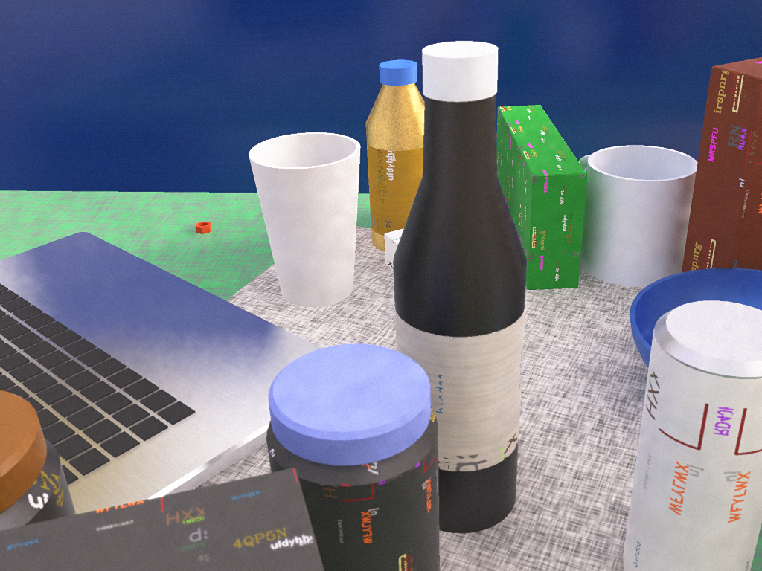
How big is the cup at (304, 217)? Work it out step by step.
Real size ≈ 13.2 cm
Edges: (304, 133), (304, 306)
Apparent size = 306 − 133 = 173 px
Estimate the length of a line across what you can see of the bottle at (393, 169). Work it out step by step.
Real size ≈ 13.8 cm
Edges: (391, 231), (397, 60)
Apparent size = √((397 − 391)² + (231 − 60)²) = 171 px
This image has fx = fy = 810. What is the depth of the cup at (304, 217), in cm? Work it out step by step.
Distance from the camera = focal length × real size / apparent size = 810 × 13.2 / 173 = 61.8 cm
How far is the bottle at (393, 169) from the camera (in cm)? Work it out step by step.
Distance from the camera = focal length × real size / apparent size = 810 × 13.8 / 171 = 65.4 cm
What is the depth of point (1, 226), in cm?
78.3
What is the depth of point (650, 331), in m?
0.518
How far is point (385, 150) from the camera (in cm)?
65.0
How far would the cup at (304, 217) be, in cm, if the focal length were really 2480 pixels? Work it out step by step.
Distance from the camera = focal length × real size / apparent size = 2480 × 13.2 / 173 = 189.2 cm
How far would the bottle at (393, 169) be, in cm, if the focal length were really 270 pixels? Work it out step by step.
Distance from the camera = focal length × real size / apparent size = 270 × 13.8 / 171 = 21.8 cm
